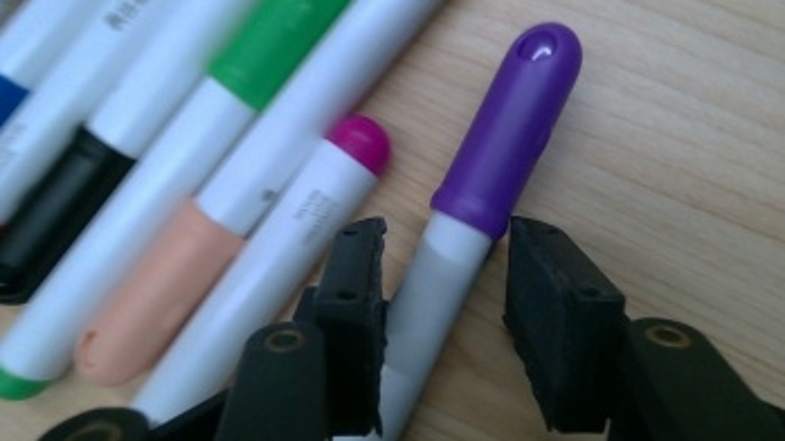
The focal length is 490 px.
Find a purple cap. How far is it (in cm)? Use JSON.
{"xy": [511, 127], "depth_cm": 10.1}
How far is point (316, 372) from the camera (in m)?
0.061
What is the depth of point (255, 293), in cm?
10.7
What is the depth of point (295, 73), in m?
0.110
